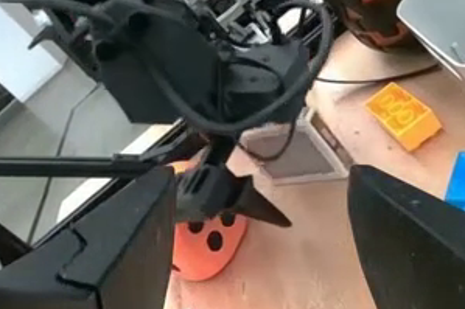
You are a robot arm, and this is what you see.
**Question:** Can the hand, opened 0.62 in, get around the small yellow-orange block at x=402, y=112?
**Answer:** nope

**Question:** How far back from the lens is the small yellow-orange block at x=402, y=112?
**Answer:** The small yellow-orange block at x=402, y=112 sits about 15.6 in away.

